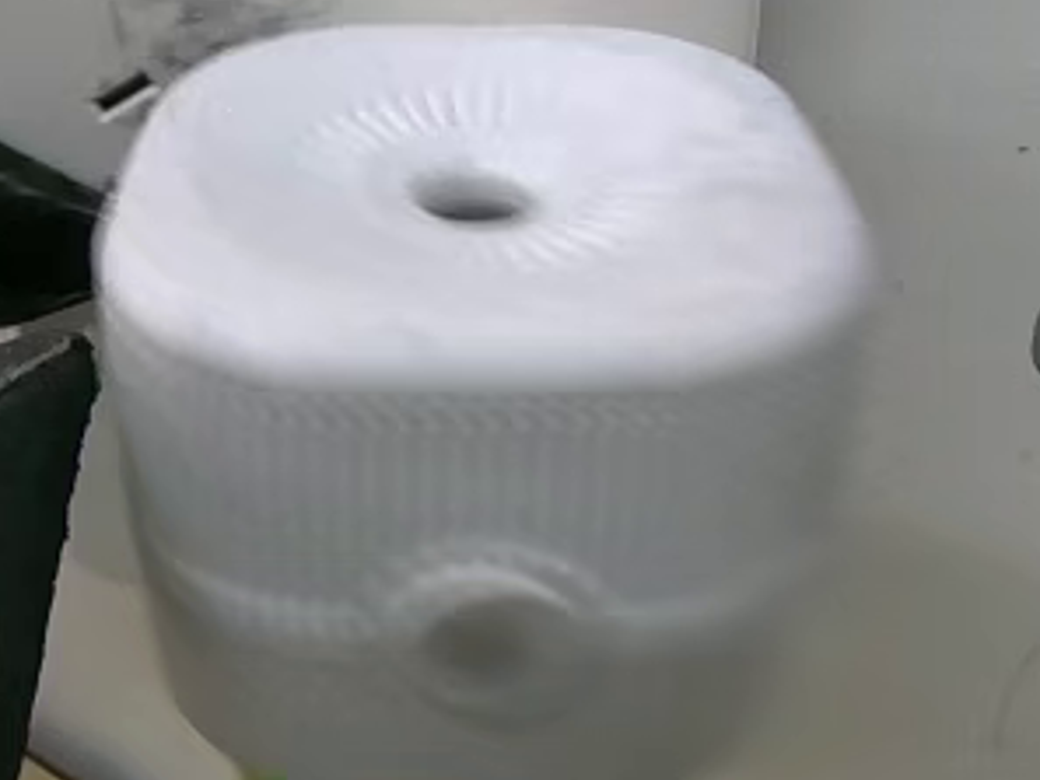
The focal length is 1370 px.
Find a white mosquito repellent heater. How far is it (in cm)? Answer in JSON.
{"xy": [484, 292], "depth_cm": 8.9}
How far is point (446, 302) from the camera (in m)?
0.088
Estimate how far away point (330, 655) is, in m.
0.093
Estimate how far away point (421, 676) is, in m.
0.092
